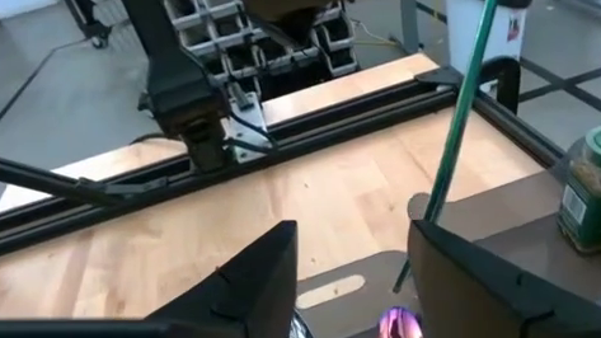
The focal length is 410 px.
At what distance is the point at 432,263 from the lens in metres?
0.09

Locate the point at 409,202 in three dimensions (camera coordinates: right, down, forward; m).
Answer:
(0.117, 0.036, 0.435)

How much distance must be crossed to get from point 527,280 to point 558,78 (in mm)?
2341

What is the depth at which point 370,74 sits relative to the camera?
2.140 feet

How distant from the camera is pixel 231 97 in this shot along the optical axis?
661 mm

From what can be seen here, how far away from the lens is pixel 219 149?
0.54 m

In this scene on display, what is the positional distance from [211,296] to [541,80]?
2345mm

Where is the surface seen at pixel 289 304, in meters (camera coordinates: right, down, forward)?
(-0.002, 0.029, 0.089)

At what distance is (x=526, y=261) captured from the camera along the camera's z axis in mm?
356

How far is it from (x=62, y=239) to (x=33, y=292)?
0.08 m

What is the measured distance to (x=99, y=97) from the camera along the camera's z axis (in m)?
2.90

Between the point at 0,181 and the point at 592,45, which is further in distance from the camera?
the point at 592,45

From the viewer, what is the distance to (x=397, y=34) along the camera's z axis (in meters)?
2.69

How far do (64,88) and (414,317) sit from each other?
11.571ft

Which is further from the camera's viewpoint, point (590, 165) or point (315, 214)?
point (315, 214)

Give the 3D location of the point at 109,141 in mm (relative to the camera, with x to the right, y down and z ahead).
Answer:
(-1094, -157, 2386)

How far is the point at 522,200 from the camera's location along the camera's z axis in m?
0.41

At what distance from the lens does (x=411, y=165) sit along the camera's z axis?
485 mm

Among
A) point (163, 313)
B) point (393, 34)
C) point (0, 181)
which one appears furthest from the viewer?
point (393, 34)

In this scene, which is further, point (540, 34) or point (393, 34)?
point (393, 34)

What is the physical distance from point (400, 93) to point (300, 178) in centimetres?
19.6

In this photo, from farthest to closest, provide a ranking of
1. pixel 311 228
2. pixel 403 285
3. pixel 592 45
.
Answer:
1. pixel 592 45
2. pixel 311 228
3. pixel 403 285

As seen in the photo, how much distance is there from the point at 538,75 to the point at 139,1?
2146mm
